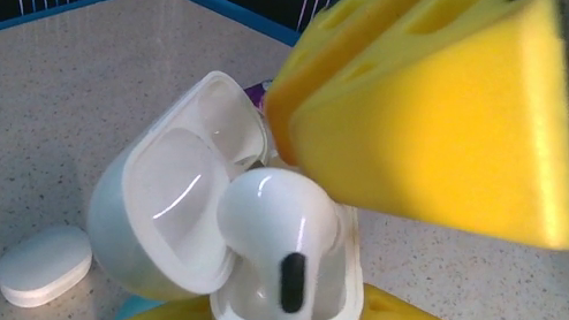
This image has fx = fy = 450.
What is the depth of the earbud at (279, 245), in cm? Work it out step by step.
Physical size ≈ 1.4 cm
Edge pixels: (219, 227), (321, 258)
Size in pixels = sqrt((321 - 219)^2 + (258 - 227)^2) = 107 px
Depth = focal length * physical size / size in pixels = 450 * 1.4 / 107 = 5.9 cm
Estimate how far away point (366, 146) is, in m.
0.064
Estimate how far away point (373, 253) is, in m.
0.392
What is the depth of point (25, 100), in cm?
44.6
